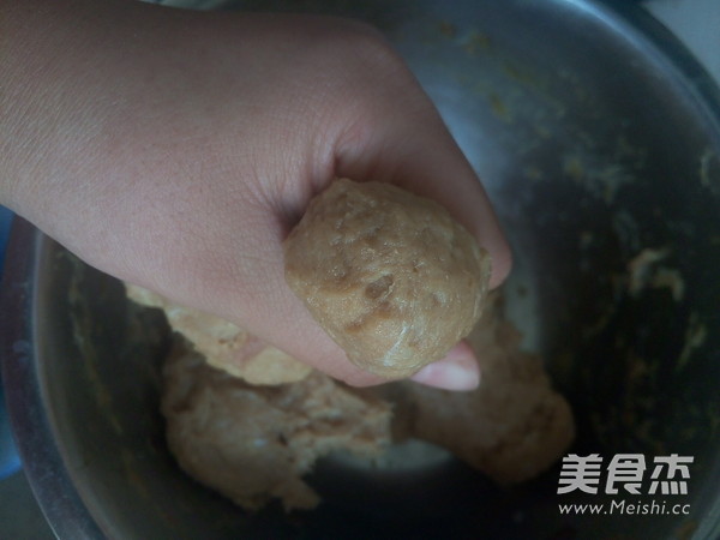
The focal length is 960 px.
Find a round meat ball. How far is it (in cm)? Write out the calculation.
Position in the image: (388, 275)
Edge pixels: (306, 213), (465, 335)
Apparent size = √((465 − 306)² + (335 − 213)²) = 200 px
True size ≈ 4.0 cm
Depth = focal length × true size / apparent size = 960 × 4.0 / 200 = 19.2 cm
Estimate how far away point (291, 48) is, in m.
0.219
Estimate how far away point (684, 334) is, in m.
0.256
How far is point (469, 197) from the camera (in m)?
0.222
